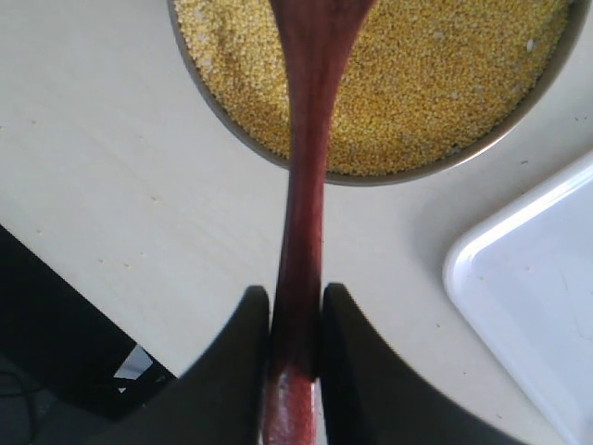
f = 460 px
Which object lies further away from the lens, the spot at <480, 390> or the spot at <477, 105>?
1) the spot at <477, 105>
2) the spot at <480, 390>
2
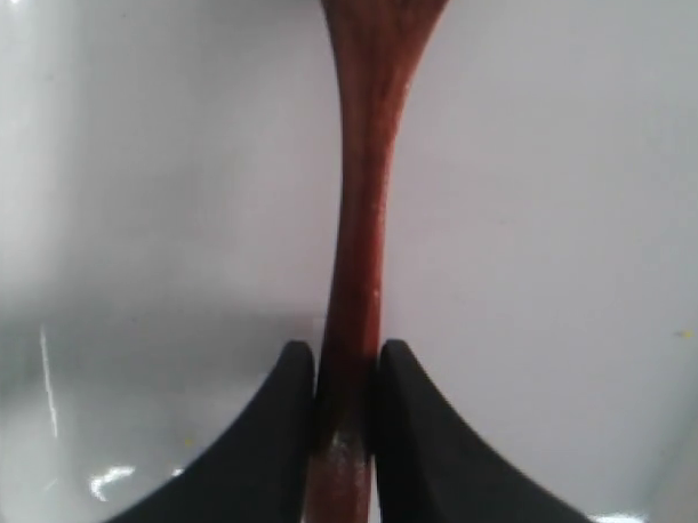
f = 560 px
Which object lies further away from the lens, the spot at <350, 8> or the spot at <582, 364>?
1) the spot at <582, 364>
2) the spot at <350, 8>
1
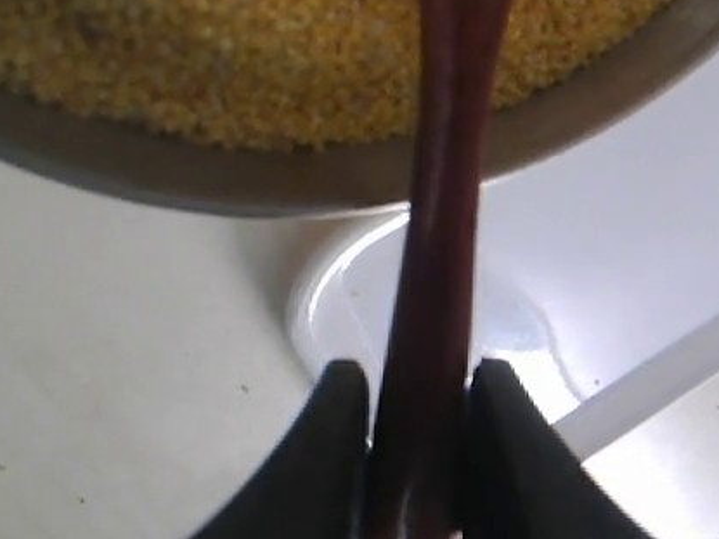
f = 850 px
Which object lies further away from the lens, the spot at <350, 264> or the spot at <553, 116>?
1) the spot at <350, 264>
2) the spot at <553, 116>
1
